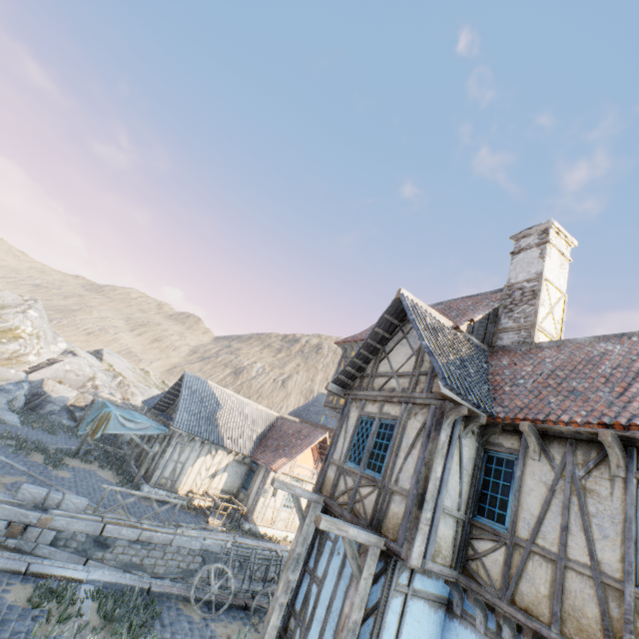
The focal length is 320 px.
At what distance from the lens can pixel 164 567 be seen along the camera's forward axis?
12875 millimetres

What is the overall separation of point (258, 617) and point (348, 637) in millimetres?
6195

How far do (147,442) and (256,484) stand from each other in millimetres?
7303

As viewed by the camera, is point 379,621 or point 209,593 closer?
point 379,621

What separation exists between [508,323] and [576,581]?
7.16 metres

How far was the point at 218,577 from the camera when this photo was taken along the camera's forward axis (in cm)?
1001

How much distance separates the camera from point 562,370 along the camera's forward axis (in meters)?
7.16

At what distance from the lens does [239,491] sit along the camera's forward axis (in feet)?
63.2

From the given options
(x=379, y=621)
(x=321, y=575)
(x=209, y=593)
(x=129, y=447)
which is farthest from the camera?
(x=129, y=447)

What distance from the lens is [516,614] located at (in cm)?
492

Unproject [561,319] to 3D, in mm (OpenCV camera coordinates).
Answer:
(7673, -16, 10125)

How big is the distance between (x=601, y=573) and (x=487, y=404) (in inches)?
112

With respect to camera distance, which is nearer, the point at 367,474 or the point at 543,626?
the point at 543,626

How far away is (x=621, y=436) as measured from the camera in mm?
4746

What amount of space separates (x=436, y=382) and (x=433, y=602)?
433cm

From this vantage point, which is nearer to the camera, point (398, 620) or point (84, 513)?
point (398, 620)

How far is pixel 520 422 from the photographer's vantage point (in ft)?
19.3

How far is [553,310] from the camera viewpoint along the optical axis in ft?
32.9

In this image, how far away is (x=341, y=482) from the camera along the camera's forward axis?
8.26 m

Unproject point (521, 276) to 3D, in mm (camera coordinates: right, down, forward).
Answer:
(6827, -1467, 10789)

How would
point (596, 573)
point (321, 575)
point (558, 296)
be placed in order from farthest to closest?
point (558, 296)
point (321, 575)
point (596, 573)

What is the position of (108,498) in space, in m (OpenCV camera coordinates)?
(-9.21, 7.82, 13.94)

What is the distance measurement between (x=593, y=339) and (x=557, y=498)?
459cm
